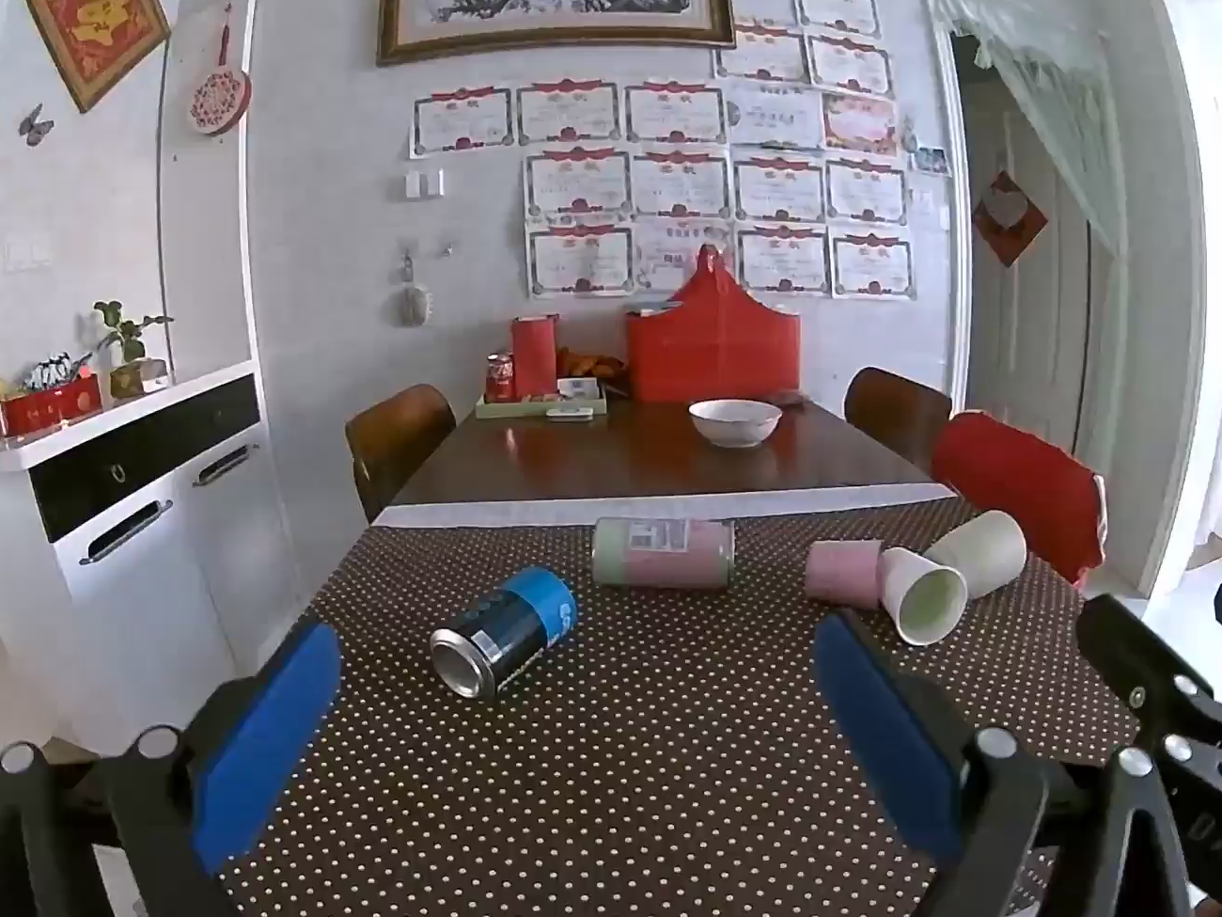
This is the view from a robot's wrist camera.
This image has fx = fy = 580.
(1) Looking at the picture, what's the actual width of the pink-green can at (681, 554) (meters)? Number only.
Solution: 0.066
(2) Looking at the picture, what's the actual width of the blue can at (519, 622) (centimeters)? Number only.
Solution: 6.2
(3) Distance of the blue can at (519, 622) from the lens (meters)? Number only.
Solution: 0.433
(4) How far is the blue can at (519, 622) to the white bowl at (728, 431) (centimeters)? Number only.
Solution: 66.7
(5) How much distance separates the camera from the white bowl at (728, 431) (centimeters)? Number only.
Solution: 99.7
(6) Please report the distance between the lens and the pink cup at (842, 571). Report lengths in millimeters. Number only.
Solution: 491
